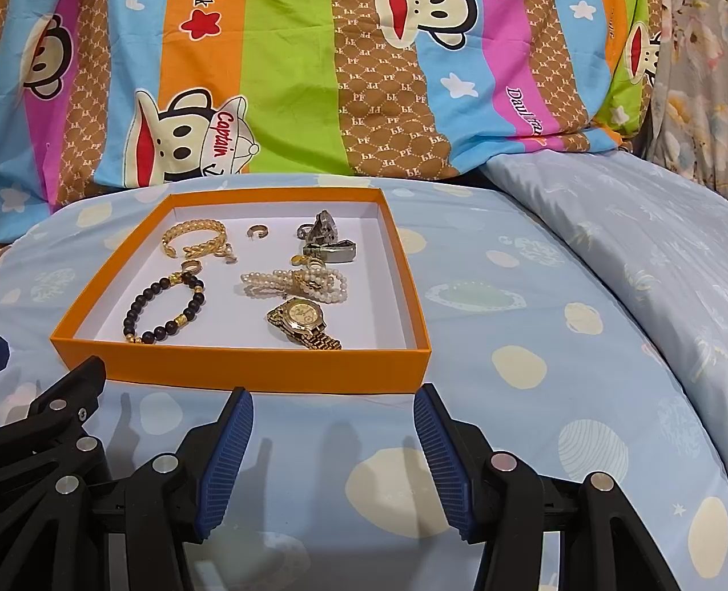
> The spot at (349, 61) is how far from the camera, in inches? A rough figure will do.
19 in.
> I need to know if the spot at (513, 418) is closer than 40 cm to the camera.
Yes.
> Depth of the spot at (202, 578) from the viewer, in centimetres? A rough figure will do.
9 cm.
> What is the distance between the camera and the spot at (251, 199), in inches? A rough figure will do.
12 in.
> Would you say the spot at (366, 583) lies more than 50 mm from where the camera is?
Yes.
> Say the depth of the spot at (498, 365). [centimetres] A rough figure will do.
19 cm.
